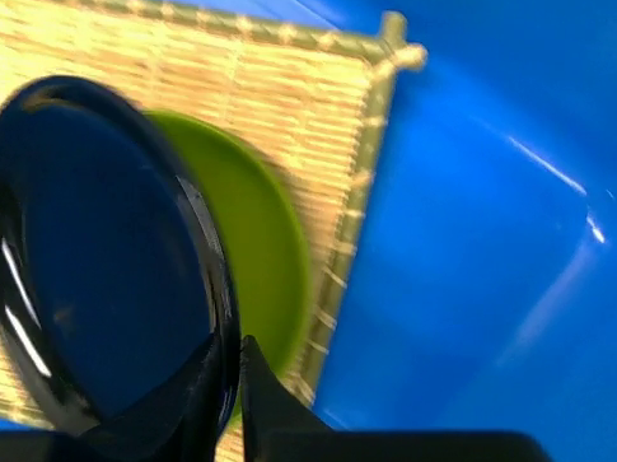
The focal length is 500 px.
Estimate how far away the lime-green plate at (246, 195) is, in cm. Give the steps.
Actual size ≈ 10.7 cm
Edge pixels: (205, 124), (300, 345)
Size in the image = √((300 - 205)² + (345 - 124)²) = 241 px
Depth = focal length · actual size / size in the image = 500 · 10.7 / 241 = 22.2 cm
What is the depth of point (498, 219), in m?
0.215
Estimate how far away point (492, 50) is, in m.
0.200
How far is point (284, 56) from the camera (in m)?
0.209
